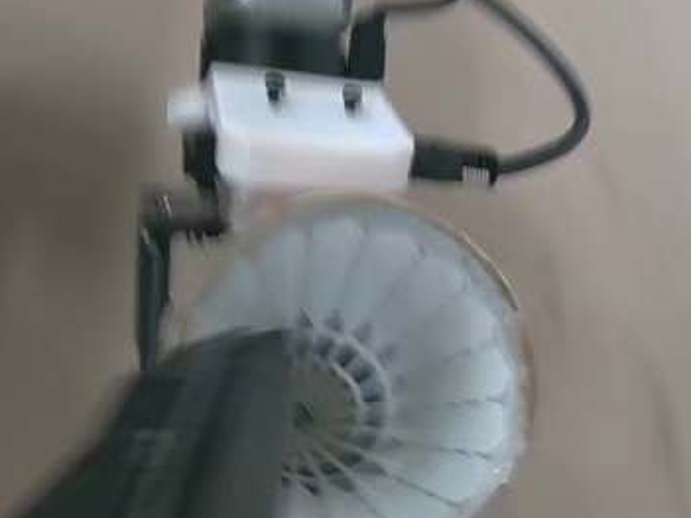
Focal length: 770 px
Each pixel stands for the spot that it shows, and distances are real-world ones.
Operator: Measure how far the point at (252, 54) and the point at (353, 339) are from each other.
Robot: Roughly 114 mm.
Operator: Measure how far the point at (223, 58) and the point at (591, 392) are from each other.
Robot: Roughly 200 mm.
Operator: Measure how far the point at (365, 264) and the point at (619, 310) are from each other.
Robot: Roughly 214 mm.
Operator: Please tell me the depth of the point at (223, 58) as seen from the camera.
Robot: Roughly 256 mm.
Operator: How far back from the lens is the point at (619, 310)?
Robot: Roughly 351 mm.
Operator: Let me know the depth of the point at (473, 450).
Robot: Roughly 171 mm.
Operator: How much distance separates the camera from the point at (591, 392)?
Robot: Roughly 320 mm.
